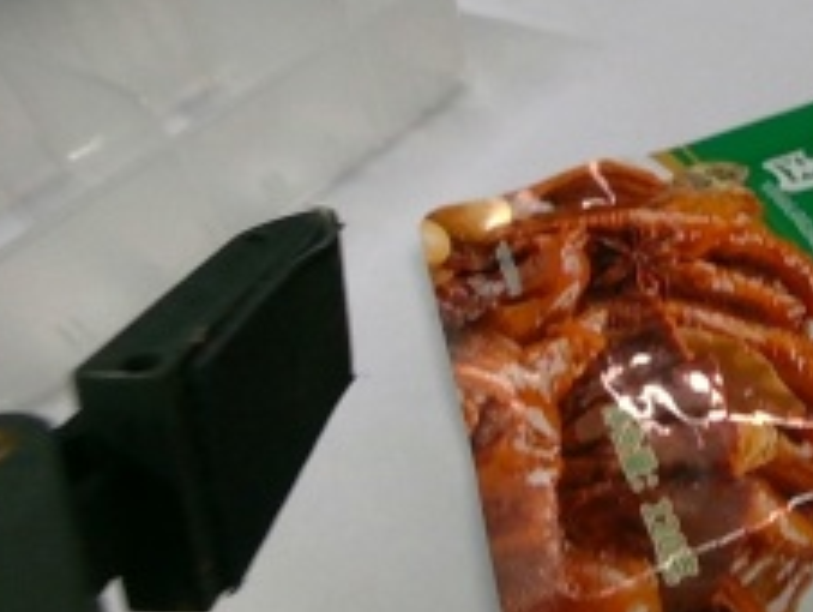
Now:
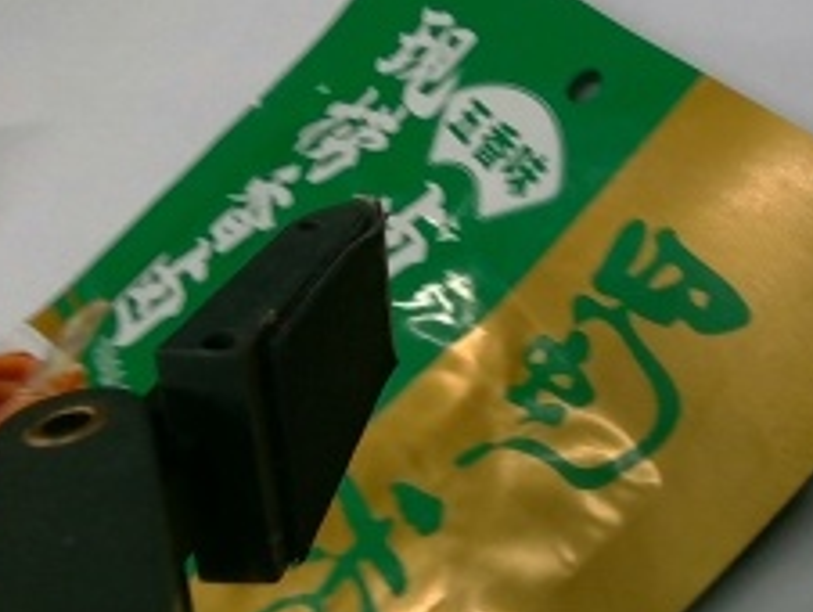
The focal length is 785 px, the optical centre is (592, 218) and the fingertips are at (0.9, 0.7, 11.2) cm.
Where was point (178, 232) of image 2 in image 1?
[801, 142]
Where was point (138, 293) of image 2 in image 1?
[790, 166]
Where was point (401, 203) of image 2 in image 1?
out of view
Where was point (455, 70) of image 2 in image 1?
out of view
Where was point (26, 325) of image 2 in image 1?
[647, 157]
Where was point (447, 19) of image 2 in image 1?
out of view
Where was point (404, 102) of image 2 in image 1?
out of view
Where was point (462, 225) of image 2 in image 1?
out of view
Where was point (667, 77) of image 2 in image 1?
out of view
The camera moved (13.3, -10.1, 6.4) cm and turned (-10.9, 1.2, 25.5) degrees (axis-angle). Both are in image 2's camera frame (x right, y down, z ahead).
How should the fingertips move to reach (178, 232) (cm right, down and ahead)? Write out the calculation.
Same point in image 1: (801, 142)
Lens distortion: small
Without the rotation = (801, 142) rotated by (10.9, -1.2, -25.5) degrees = (705, -92)
Disparity in x = 705 - 178 = 527 px
Pixels from centre = 705 - 592 = 113 px
Depth = (focal length × move right - pixels from centre × move ahead) / disparity = (785 × 13.3 - 113 × 6.4) / 527 = (10440.5 - 723.2) / 527 = 9717.3 / 527 = 18.4 cm
Right of the camera = (x - centre x) × depth / focal length = (178 - 592) × 18.4 / 785 = -9.7 cm
Down from the camera = (y - centre y) × depth / focal length = (232 - 218) × 18.4 / 785 = 0.3 cm
Offset = (right, down, depth) - fingertips = (-9.7, 0.3, 18.4) - (0.9, 0.7, 11.2) = (-10.6, -0.4, 7.2) cm
Between the fingers? no
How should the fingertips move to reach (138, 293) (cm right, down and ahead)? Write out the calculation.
Same point in image 1: (790, 166)
Lens distortion: small
Without the rotation = (790, 166) rotated by (10.9, -1.2, -25.5) degrees = (704, -63)
Disparity in x = 704 - 138 = 566 px
Pixels from centre = 704 - 592 = 112 px
Depth = (focal length × move right - pixels from centre × move ahead) / disparity = (785 × 13.3 - 112 × 6.4) / 566 = (10440.5 - 716.8) / 566 = 9723.7 / 566 = 17.2 cm
Right of the camera = (x - centre x) × depth / focal length = (138 - 592) × 17.2 / 785 = -9.9 cm
Down from the camera = (y - centre y) × depth / focal length = (293 - 218) × 17.2 / 785 = 1.6 cm
Offset = (right, down, depth) - fingertips = (-9.9, 1.6, 17.2) - (0.9, 0.7, 11.2) = (-10.8, 0.9, 6.0) cm
Between the fingers? no
